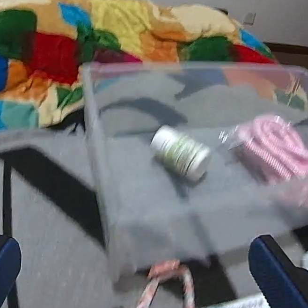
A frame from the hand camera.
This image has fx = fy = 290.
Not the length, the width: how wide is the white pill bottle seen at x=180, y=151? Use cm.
3.5 centimeters
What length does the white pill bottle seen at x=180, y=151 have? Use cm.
5.5 centimeters
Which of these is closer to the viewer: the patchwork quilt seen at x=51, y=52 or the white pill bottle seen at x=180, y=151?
the white pill bottle
